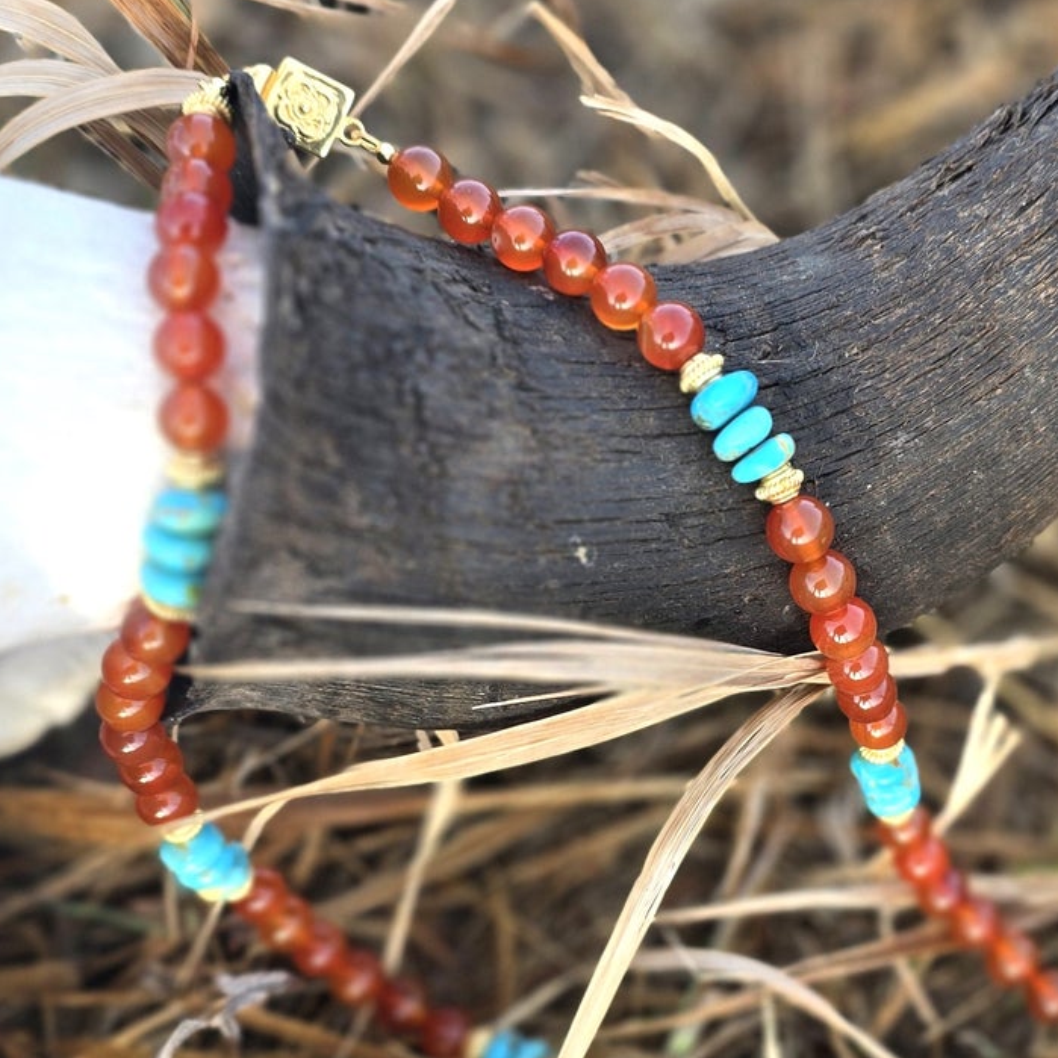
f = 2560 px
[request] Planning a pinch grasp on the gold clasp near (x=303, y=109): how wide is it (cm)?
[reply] Probably around 1.0cm.
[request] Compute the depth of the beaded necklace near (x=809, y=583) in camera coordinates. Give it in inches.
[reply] Roughly 12.3in from the viewpoint.
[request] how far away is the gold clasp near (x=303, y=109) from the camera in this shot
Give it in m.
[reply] That's 0.306m.
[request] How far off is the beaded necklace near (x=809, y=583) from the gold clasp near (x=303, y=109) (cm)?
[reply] Around 8.3cm, point to point.
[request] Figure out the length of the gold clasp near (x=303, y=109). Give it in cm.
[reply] around 2.3cm
